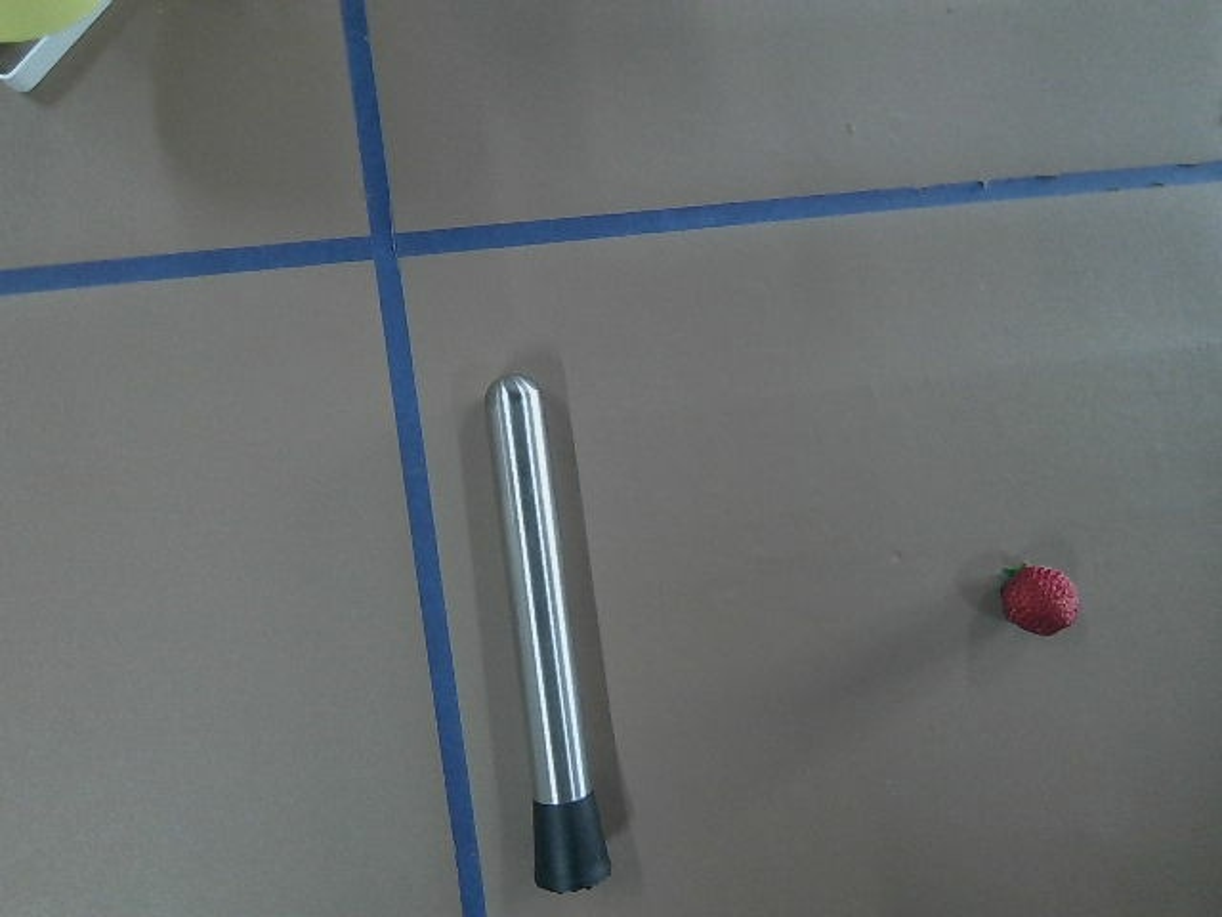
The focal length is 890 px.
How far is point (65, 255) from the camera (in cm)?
34.5
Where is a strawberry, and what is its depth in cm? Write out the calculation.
Location: (1037, 593)
Endpoints: (1033, 631), (1046, 567)
Span in pixels = √((1046 - 1033)² + (631 - 567)²) = 65 px
Actual span ≈ 2.8 cm
Depth = focal length · actual span / span in pixels = 890 · 2.8 / 65 = 38.3 cm
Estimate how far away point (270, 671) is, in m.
0.360
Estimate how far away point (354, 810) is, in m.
0.366
